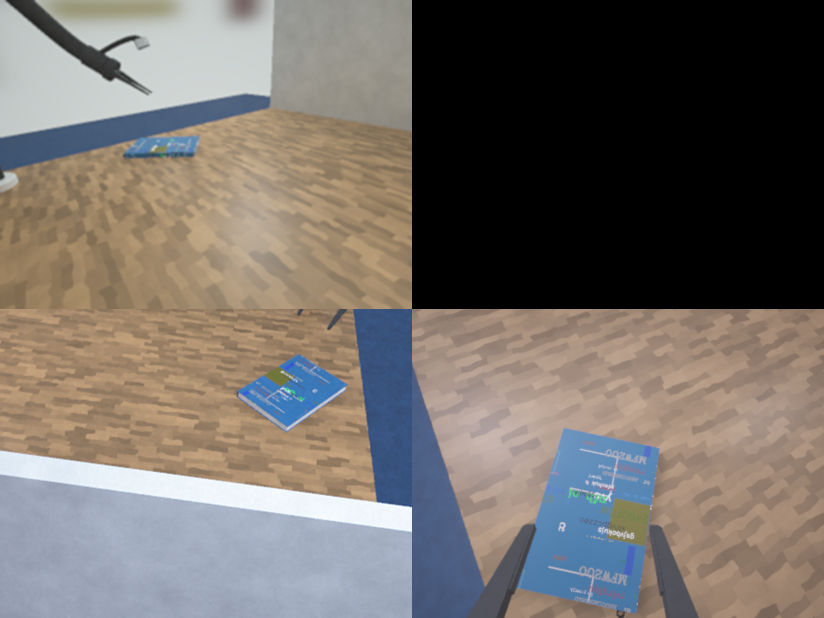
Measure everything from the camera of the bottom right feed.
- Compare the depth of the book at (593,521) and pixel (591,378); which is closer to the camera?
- The book at (593,521)
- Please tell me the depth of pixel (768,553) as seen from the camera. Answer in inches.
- 11.6in
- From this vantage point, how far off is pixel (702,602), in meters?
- 0.270m
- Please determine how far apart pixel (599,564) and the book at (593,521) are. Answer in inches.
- 2.0in
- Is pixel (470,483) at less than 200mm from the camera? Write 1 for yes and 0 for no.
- 0
